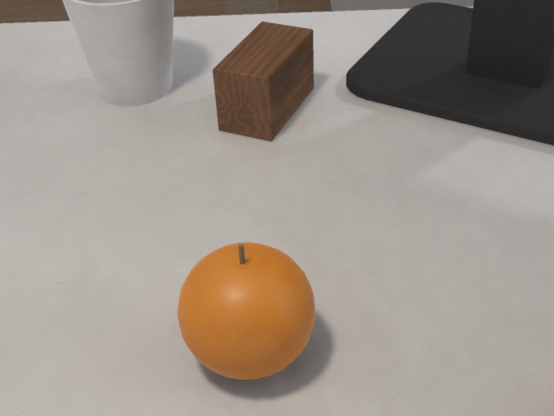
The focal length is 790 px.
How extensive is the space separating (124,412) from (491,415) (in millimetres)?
169

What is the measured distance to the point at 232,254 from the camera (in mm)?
366

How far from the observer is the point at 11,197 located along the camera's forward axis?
1.670 ft

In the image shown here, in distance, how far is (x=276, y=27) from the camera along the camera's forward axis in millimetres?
577

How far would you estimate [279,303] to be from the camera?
35.1 centimetres

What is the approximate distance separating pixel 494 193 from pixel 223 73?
0.631 feet

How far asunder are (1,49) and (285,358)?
444 mm

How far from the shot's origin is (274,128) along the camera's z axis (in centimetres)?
54.5

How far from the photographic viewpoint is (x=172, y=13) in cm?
57.5

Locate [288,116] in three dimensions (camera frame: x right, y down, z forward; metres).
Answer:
(0.009, -0.065, 0.567)

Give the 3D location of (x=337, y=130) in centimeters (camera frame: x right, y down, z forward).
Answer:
(4.2, -5.4, 55.6)

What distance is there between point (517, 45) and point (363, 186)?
6.45 inches

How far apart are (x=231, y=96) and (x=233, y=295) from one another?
221 mm

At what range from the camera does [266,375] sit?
1.206ft

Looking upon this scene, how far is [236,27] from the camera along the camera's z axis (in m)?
0.694

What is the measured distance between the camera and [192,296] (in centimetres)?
35.9

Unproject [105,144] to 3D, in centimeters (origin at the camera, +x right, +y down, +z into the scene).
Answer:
(-11.9, -4.4, 55.4)

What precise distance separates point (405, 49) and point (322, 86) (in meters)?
0.077
